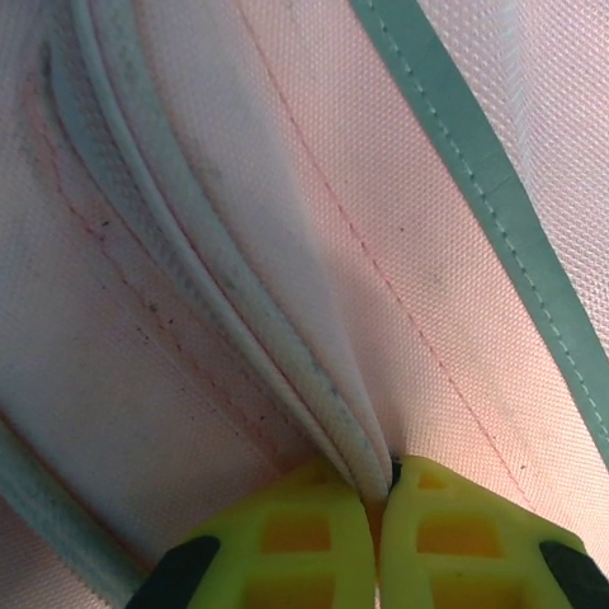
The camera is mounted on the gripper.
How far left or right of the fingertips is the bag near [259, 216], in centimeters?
1.8 centimeters to the left
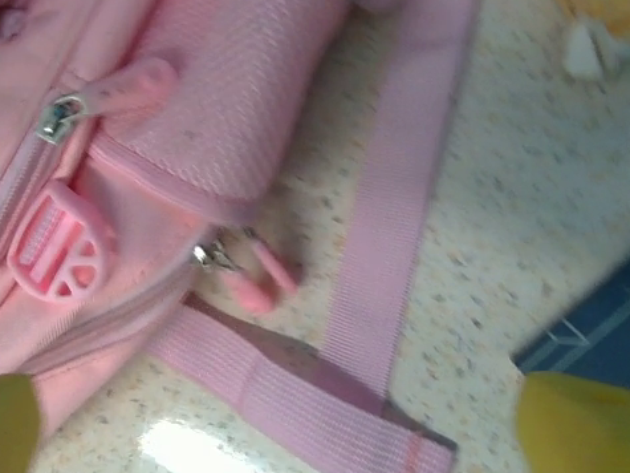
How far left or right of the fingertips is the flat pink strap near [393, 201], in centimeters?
4.1 centimeters to the right
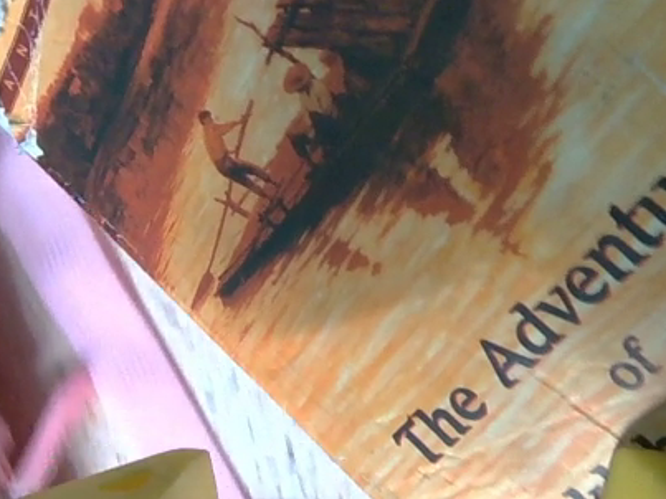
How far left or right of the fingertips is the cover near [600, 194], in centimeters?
2.4 centimeters to the right
